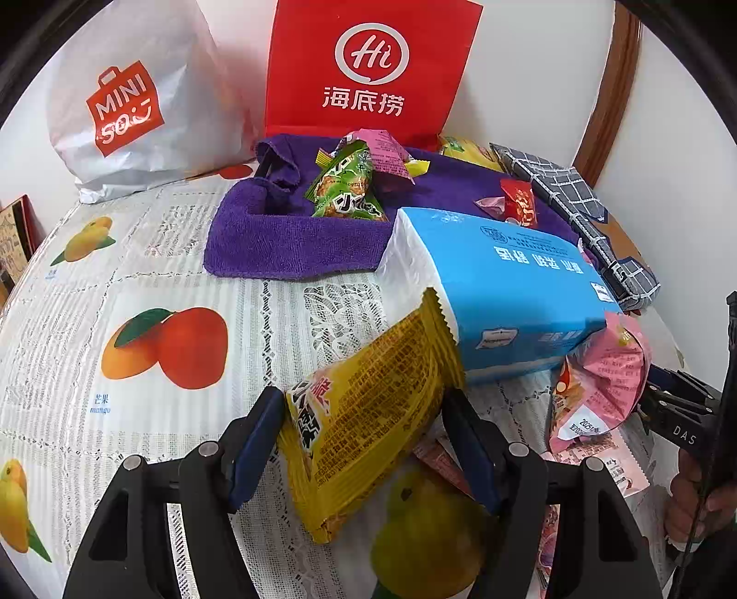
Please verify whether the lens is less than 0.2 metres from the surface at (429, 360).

Yep

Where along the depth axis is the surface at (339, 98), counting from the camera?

About 0.252 metres

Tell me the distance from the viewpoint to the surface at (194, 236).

About 0.185 metres

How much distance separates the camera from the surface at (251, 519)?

About 0.085 metres

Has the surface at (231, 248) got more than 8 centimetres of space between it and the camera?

Yep

